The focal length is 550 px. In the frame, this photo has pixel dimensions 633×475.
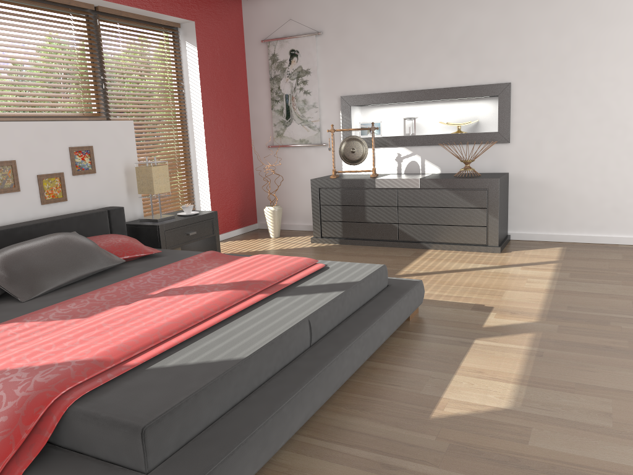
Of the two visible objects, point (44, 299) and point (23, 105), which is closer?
point (44, 299)

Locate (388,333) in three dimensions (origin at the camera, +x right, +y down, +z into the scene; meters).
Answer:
(0.34, 0.46, 2.62)

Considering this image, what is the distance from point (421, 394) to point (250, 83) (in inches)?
177

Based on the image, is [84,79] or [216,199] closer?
[84,79]

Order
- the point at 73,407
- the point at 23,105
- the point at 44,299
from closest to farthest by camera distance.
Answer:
the point at 73,407 → the point at 44,299 → the point at 23,105

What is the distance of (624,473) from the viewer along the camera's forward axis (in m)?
1.64

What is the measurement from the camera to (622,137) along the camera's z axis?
440cm

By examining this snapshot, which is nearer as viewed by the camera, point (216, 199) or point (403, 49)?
point (403, 49)

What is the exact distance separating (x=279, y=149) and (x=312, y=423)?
4216 mm

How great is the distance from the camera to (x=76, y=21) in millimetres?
4168

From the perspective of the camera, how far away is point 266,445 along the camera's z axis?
5.47 ft

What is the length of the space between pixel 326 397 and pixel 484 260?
8.46 ft

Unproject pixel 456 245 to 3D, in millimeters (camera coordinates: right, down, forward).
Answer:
(1174, 70, 4598)

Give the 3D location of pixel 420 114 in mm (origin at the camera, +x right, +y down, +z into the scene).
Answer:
(1018, -1199, 5356)

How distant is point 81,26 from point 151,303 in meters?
2.89

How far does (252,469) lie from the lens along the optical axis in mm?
1612

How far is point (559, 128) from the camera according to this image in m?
4.60

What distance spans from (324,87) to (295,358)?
3.90m

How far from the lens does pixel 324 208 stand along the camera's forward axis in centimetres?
513

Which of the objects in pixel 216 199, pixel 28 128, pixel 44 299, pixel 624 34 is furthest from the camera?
pixel 216 199

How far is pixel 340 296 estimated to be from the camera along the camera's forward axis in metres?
2.50

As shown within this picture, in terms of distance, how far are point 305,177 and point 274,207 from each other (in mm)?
542

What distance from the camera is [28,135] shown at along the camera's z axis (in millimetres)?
3569
